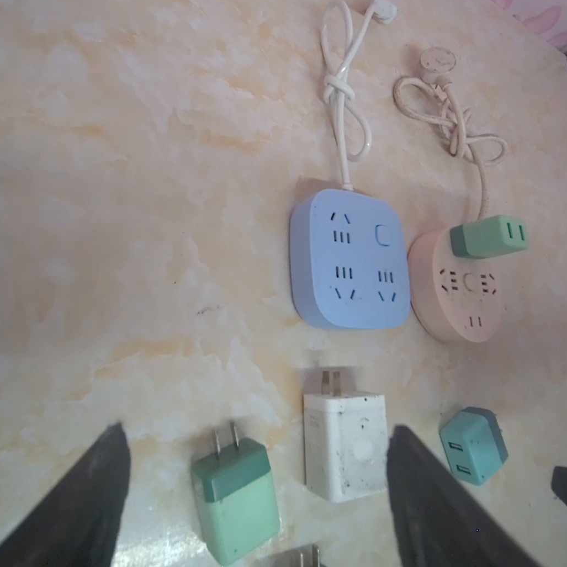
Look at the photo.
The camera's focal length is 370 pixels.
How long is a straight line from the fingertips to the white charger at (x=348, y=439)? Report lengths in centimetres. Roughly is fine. Close to 17 centimetres.
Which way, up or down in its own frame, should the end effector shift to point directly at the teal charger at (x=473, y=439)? The gripper should go down.
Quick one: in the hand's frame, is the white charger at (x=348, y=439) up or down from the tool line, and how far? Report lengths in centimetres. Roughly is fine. It's 13 centimetres down.
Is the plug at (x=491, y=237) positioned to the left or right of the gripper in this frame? Right, that's it.
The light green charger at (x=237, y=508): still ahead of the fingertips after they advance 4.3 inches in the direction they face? no
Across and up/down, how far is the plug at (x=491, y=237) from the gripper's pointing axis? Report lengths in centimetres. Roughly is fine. Shift 20 centimetres to the right and 5 centimetres down.
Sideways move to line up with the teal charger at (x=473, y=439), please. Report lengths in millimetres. 183 millimetres to the right or so.
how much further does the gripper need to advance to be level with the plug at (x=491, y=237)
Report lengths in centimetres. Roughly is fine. Around 21 centimetres to go.
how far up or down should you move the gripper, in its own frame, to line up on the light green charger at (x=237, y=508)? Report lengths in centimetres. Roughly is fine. Move the gripper 13 centimetres down.
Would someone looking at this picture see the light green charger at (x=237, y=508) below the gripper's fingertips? Yes.
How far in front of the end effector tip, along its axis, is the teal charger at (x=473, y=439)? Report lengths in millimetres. Close to 138 millimetres.
